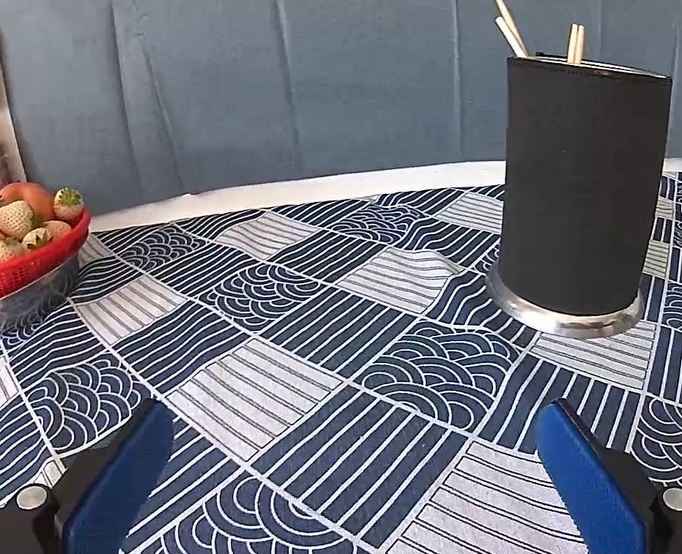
So how far is the patterned tablecloth seen at (280, 386) from the grey cloth seen at (354, 19)? Report lengths in centimetres. Round it. Tell me briefly.
They're about 41 cm apart.

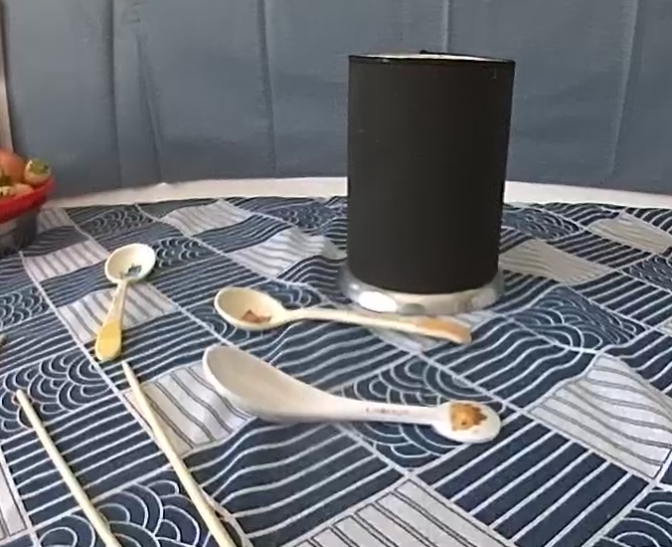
So how far is the black cylindrical holder seen at (431, 184) from the yellow-handled spoon seen at (123, 298)? Report lengths in centimetres. Round it. Tell me briefly.
They're about 22 cm apart.

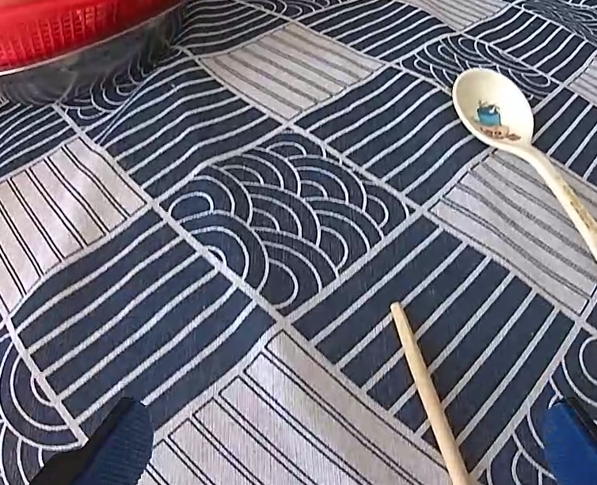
So how far is the surface at (312, 97) from the surface at (93, 363)? Report lengths in centimetres. Round it. Tell me briefly.
They're about 16 cm apart.

